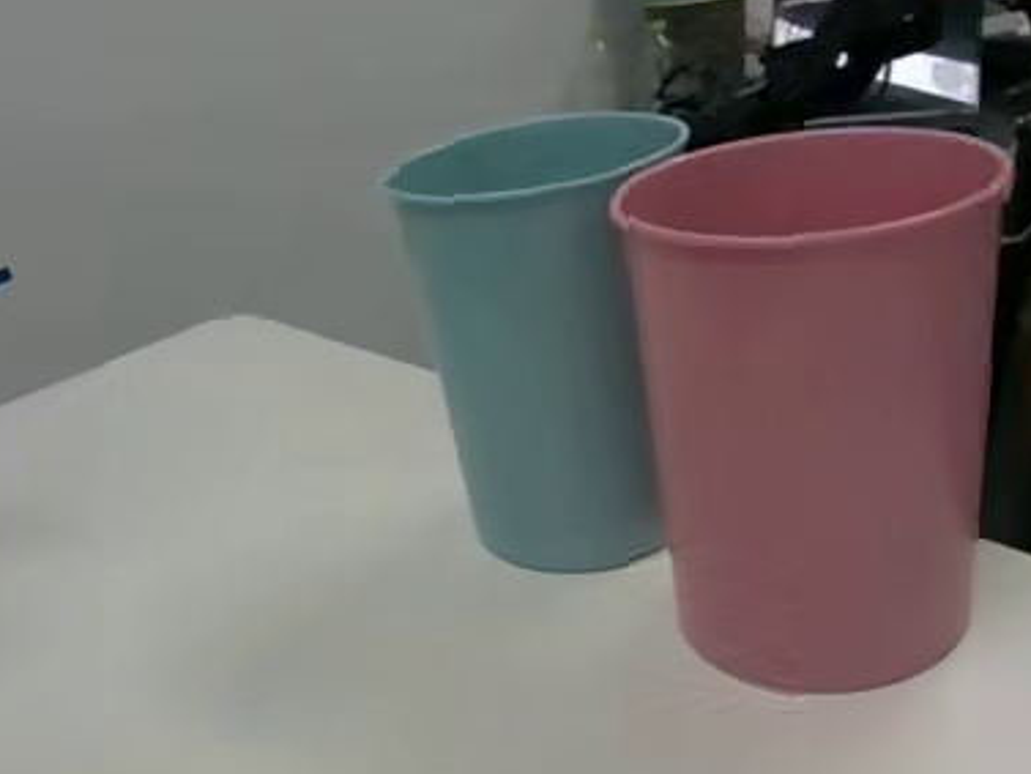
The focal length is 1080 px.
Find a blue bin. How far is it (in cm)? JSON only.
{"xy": [540, 335], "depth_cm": 54.5}
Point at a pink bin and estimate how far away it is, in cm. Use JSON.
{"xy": [805, 433], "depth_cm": 42.9}
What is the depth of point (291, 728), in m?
0.54
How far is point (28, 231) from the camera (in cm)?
143.7
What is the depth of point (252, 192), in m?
1.64
